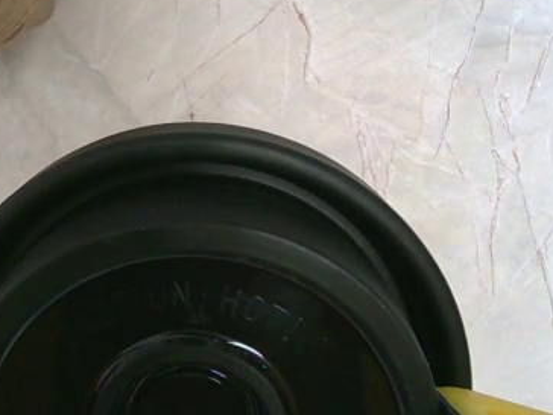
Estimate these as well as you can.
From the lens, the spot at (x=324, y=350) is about 81 millimetres away.
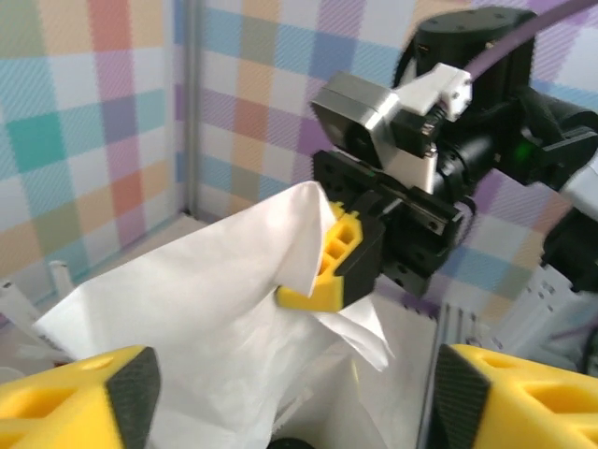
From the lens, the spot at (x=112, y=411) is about 73 millimetres away.
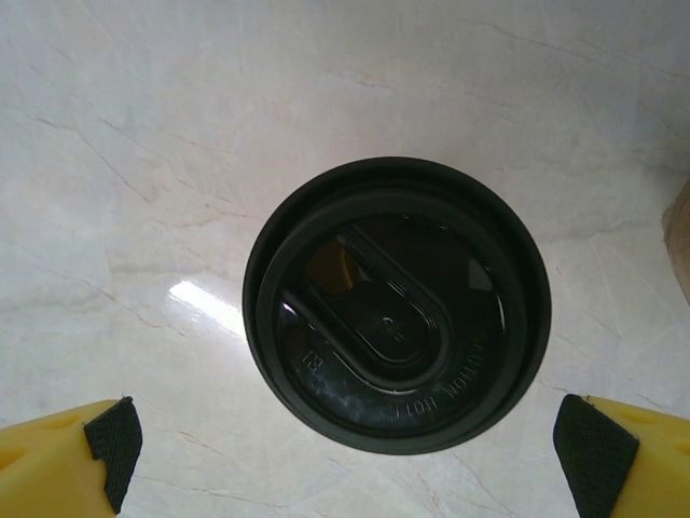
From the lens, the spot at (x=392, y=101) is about 216 millimetres away.
